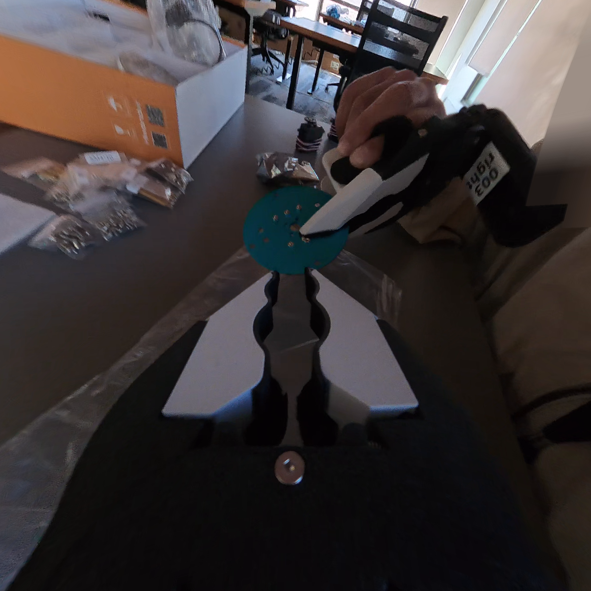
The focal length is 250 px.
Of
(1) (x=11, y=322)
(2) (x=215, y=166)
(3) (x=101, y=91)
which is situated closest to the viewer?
(1) (x=11, y=322)

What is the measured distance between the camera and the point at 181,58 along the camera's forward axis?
0.374m

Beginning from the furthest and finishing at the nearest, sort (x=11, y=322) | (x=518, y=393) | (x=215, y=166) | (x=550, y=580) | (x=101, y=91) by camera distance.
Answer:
1. (x=215, y=166)
2. (x=101, y=91)
3. (x=518, y=393)
4. (x=11, y=322)
5. (x=550, y=580)

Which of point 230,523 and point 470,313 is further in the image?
point 470,313

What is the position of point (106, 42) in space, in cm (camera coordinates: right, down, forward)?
(-25.6, -34.2, 33.6)

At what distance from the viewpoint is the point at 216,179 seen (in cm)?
32.1

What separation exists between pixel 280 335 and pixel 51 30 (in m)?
0.529

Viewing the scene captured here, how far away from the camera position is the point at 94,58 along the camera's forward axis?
0.971ft

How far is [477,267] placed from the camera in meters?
0.332

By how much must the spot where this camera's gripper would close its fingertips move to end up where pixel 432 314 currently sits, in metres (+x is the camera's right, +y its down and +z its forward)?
(0.149, 0.035, 0.116)

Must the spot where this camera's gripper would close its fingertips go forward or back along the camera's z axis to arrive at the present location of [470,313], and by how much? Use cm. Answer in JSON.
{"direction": "forward", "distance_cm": 13.1}

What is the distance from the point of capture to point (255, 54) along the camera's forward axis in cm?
357.3

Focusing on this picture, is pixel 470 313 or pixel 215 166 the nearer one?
pixel 470 313

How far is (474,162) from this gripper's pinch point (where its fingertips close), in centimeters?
18.5

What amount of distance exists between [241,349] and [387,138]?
0.574ft

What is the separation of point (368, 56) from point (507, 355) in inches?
85.98

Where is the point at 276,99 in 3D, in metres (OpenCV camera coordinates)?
(-0.220, -2.315, 2.935)

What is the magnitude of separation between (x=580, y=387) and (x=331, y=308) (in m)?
0.226

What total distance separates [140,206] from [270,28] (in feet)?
14.249

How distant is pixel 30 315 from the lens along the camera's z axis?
16.9cm

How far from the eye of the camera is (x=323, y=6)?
4.417m

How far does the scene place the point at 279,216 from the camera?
0.192m

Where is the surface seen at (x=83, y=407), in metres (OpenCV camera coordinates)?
(-0.124, 0.066, 0.145)

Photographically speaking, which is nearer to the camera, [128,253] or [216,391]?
[216,391]

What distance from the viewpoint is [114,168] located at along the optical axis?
0.255 metres

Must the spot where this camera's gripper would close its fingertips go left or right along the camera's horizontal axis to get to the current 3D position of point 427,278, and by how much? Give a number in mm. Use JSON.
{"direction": "right", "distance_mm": 162}

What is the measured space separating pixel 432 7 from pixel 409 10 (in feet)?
14.228
